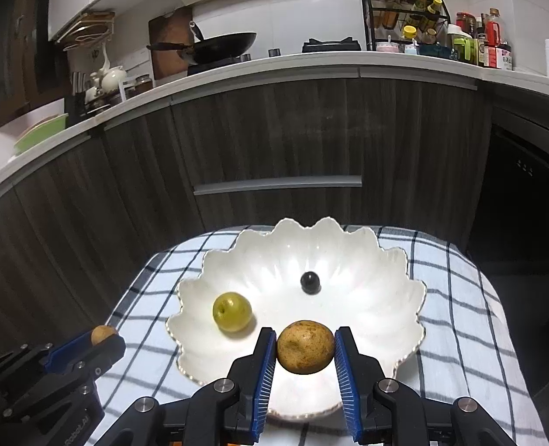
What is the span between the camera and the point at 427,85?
604 mm

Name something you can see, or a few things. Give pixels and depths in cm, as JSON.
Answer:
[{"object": "green fruit", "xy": [232, 312], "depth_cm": 29.5}, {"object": "larger brown spotted fruit", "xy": [306, 347], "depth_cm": 9.9}, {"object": "white scalloped bowl", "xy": [367, 306], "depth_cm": 30.8}, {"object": "dark grape", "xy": [310, 282], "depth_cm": 34.5}]

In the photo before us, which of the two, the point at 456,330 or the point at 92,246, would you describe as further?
the point at 92,246

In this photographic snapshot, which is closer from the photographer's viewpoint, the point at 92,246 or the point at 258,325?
the point at 258,325

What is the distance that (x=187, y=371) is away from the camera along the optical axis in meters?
0.212

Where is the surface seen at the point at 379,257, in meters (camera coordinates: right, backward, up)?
(0.134, -0.325, -0.043)

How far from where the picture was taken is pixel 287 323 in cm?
31.5

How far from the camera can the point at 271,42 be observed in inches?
43.30

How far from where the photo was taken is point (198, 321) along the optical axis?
0.305 m

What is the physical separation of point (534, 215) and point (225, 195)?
0.931m

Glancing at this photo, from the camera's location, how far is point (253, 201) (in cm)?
93.3

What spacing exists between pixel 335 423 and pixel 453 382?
0.133 metres

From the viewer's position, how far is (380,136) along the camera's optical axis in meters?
0.725

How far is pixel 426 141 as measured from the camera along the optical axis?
0.690 meters

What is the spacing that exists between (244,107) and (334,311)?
26.26 inches

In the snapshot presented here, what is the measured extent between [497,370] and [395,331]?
13.9 centimetres

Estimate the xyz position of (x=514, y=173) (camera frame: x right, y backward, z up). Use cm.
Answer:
(59.3, -47.5, 15.6)

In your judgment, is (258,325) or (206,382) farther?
(258,325)
